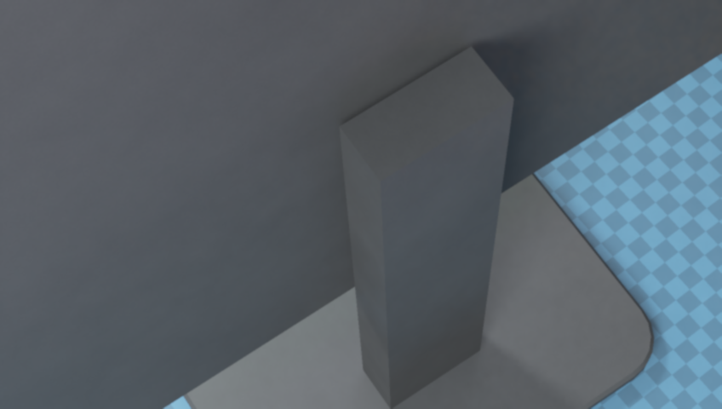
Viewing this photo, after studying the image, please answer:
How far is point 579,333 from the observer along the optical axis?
0.751 meters

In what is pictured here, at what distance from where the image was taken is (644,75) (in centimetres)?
64.7

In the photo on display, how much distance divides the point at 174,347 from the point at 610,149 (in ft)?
1.052

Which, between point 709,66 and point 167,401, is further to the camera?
point 709,66

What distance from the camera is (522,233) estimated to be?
774 millimetres

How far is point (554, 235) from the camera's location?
2.537ft

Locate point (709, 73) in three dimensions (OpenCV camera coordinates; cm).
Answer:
(19.5, -7.3, 82.1)

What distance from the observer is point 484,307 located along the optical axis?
2.262 ft

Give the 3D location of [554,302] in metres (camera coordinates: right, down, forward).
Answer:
(0.100, 0.050, 0.758)

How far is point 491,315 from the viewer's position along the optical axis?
2.481 feet

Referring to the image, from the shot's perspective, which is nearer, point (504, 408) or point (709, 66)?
point (504, 408)

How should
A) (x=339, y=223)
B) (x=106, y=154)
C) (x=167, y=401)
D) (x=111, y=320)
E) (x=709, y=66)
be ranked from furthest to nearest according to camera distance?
1. (x=709, y=66)
2. (x=167, y=401)
3. (x=339, y=223)
4. (x=111, y=320)
5. (x=106, y=154)

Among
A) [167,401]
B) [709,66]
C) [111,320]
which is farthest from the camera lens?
[709,66]

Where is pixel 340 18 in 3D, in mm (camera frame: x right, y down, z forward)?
(-6, -56, 444)

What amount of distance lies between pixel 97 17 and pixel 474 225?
0.249 metres

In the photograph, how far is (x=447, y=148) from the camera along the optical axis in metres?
0.503

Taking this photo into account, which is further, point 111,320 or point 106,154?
point 111,320

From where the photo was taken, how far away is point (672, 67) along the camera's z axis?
2.165 ft

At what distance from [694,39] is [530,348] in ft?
0.615

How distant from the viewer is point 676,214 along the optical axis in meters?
0.787

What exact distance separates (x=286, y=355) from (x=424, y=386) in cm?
7.2

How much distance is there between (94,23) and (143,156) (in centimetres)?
7.6

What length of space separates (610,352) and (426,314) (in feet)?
0.471
